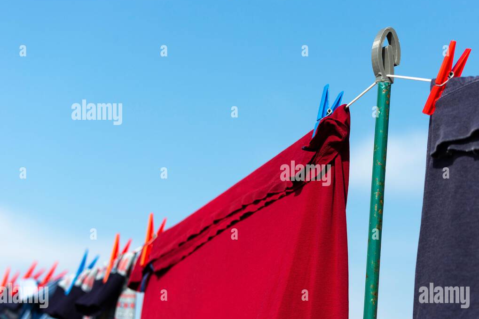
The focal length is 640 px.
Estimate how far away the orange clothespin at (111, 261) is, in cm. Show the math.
Edges: (119, 233), (105, 282)
Physical size ≈ 20.8 cm
Size in the image = √((119 − 105)² + (282 − 233)²) = 51 px
Depth = focal length × physical size ÷ size in the image = 640 × 20.8 ÷ 51 = 261.0 cm
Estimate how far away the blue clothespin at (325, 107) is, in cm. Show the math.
Edges: (326, 84), (314, 136)
Physical size ≈ 13.3 cm
Size in the image = √((326 − 314)² + (136 − 84)²) = 53 px
Depth = focal length × physical size ÷ size in the image = 640 × 13.3 ÷ 53 = 160.6 cm
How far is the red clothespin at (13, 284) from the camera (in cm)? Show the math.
Edges: (15, 272), (12, 295)
Physical size ≈ 11.2 cm
Size in the image = √((15 − 12)² + (295 − 272)²) = 23 px
Depth = focal length × physical size ÷ size in the image = 640 × 11.2 ÷ 23 = 311.7 cm
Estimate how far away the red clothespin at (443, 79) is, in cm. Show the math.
Edges: (456, 41), (423, 113)
Physical size ≈ 16.0 cm
Size in the image = √((456 − 423)² + (113 − 41)²) = 79 px
Depth = focal length × physical size ÷ size in the image = 640 × 16.0 ÷ 79 = 129.6 cm
